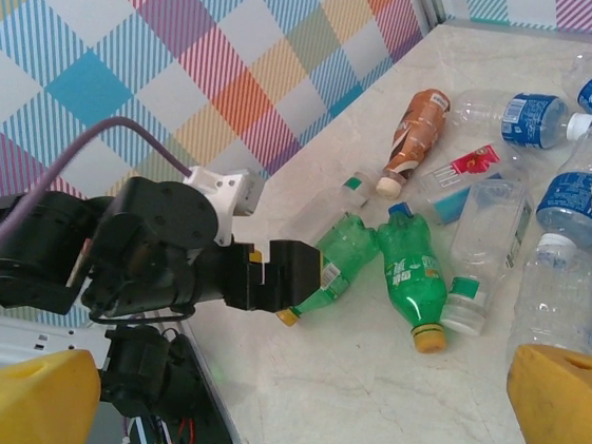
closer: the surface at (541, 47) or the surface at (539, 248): The surface at (539, 248)
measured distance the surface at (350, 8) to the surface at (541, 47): 331 mm
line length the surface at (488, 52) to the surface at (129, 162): 623 mm
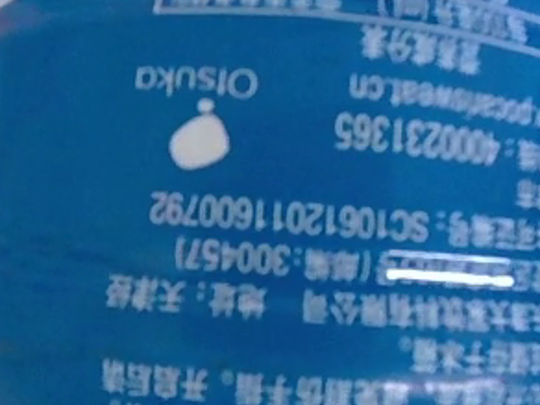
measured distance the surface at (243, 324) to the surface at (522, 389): 25 mm
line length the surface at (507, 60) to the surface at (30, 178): 40 mm
